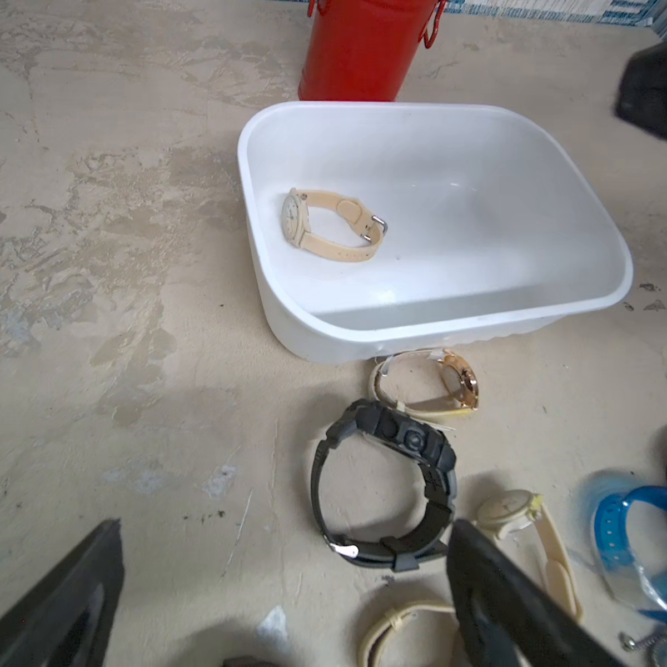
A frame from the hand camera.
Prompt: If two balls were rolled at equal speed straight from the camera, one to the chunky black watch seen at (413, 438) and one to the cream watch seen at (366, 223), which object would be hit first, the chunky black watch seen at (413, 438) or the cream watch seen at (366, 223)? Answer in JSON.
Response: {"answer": "the chunky black watch"}

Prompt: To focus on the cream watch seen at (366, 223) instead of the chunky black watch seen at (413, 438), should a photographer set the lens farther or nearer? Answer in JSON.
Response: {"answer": "farther"}

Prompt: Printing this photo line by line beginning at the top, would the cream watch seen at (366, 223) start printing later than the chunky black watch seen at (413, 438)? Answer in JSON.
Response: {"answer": "no"}

